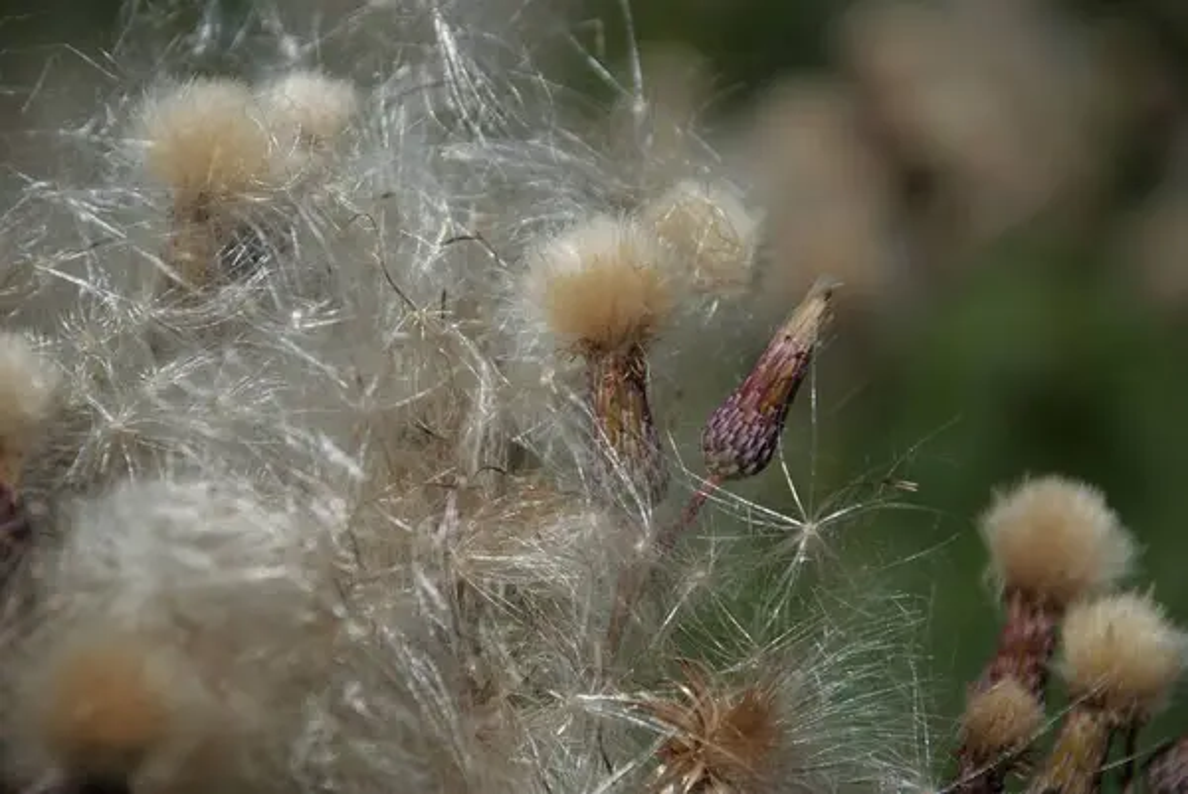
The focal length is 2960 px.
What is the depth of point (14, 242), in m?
0.270
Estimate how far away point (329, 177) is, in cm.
27.2
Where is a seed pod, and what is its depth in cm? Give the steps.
Position in the image: (765, 395)
Opposite edges: (717, 478), (830, 282)
Size in the image = √((830 - 717)² + (478 - 282)²) = 226 px
Actual size ≈ 2.0 cm
Distance = focal length × actual size / size in the image = 2960 × 2.0 / 226 = 26.2 cm
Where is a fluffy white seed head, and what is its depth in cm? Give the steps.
Position in the image: (109, 705)
Opposite edges: (16, 707), (214, 705)
Size in the image = √((214 - 16)² + (707 - 705)²) = 198 px
Actual size ≈ 1.4 cm
Distance = focal length × actual size / size in the image = 2960 × 1.4 / 198 = 20.9 cm
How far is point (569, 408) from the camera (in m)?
0.263
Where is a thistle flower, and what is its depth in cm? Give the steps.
Position in the image: (610, 333)
Opposite edges: (589, 222), (644, 497)
Size in the image = √((644 - 589)² + (497 - 222)²) = 280 px
Actual size ≈ 2.4 cm
Distance = focal length × actual size / size in the image = 2960 × 2.4 / 280 = 25.4 cm
